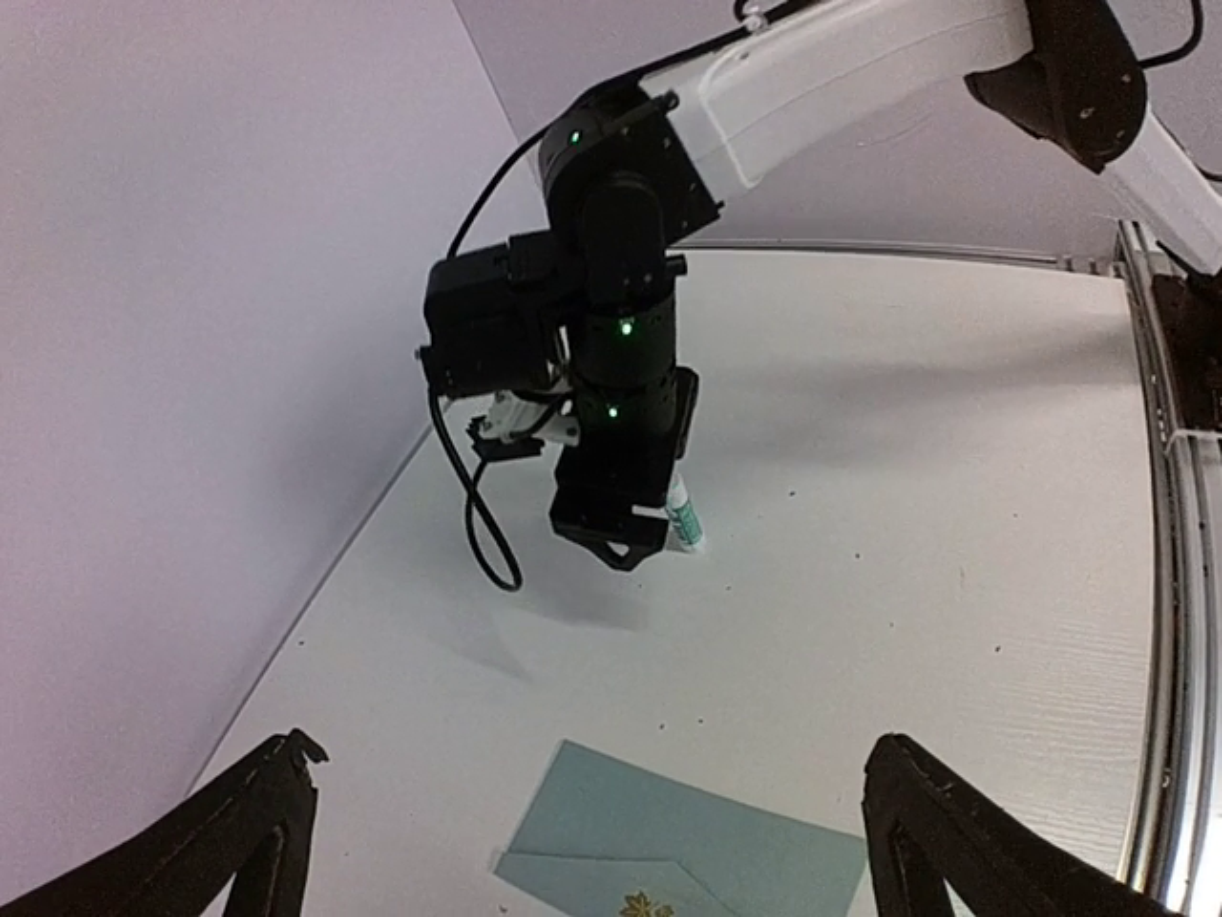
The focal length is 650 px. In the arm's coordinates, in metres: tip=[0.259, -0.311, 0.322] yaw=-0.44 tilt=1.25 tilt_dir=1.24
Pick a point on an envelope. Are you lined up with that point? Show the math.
Envelope: at (617, 839)
Where the gripper would land if lowered vertically: (772, 907)
Offset right in the picture ≈ -0.094 m
Offset up in the picture ≈ 0.055 m
Picture right, in the arm's axes = (cos(yaw), sin(yaw)) = (cos(-0.44), sin(-0.44)) = (0.905, -0.426)
Picture up, in the arm's axes = (-sin(yaw), cos(yaw)) = (0.426, 0.905)
Move = offset right × picture right + offset up × picture up = -0.094 × (0.905, -0.426) + 0.055 × (0.426, 0.905) = (-0.062, 0.090) m
New position = tip + move = (0.259, -0.311) + (-0.062, 0.090) = (0.197, -0.221) m
Distance to move = √((-0.062)² + 0.090²) = 0.109 m
Lined up (within 0.02 m)? 0.109 ≥ 0.02, so no
